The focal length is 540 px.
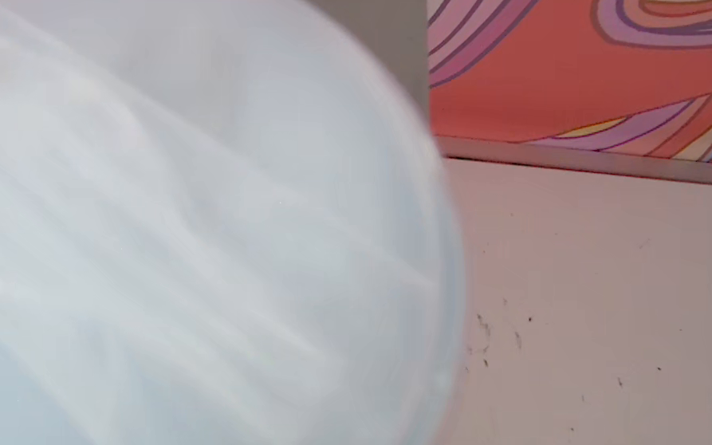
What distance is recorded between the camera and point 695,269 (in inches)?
23.13

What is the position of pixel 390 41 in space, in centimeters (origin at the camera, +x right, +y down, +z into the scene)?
(0.9, -5.3, 18.0)

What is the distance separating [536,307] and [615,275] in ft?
0.243

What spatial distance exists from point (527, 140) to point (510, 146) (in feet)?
0.064

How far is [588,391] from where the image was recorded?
20.70 inches

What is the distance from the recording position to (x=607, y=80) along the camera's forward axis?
0.570 metres

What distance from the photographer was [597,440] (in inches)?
20.06

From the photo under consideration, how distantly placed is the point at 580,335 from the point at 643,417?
0.066m

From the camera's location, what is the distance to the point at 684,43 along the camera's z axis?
53.5 centimetres

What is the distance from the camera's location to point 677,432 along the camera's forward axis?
1.721 feet

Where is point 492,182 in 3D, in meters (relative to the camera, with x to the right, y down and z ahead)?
(0.119, -0.038, 0.595)

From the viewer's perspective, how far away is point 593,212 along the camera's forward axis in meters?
0.598

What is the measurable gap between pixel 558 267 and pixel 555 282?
0.56 inches

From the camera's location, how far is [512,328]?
536 millimetres

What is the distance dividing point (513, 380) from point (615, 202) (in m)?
0.195

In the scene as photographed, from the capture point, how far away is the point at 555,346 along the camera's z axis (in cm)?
53.6

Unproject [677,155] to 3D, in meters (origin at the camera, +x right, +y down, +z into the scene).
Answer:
(0.289, -0.063, 0.659)
